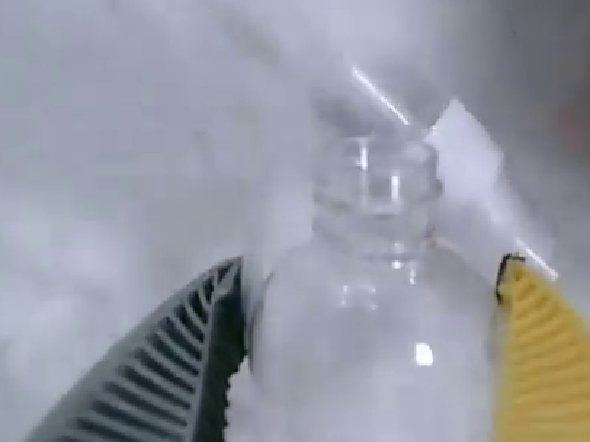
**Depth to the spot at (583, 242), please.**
5.6 in

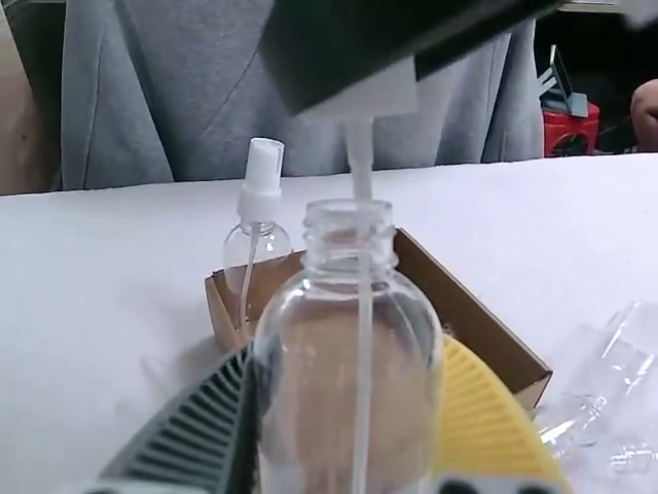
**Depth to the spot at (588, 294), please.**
14.4 in

